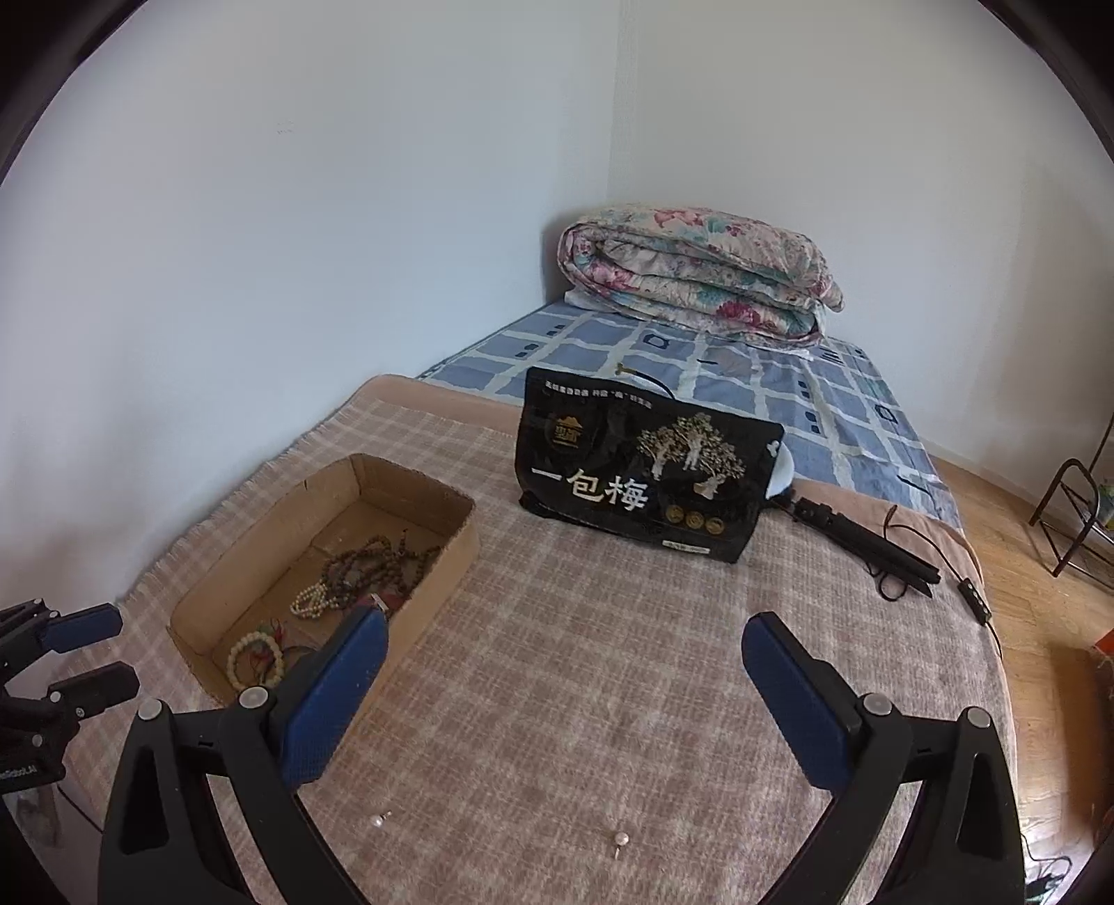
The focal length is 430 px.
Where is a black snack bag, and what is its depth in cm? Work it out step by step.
Location: (617, 457)
Edge pixels: (518, 432), (764, 496)
Span in the image = sqrt((764 - 518)**2 + (496 - 432)**2) = 254 px
Actual span ~ 23.5 cm
Depth = focal length * actual span / span in the image = 430 * 23.5 / 254 = 39.8 cm
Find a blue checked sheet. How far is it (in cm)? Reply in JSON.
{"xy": [849, 435], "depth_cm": 66.3}
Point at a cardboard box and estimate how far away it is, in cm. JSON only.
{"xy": [361, 498], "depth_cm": 42.8}
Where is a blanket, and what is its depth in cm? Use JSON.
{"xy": [709, 271], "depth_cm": 93.2}
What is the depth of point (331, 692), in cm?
7.3
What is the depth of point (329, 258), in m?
0.47
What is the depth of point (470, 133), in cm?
59.8
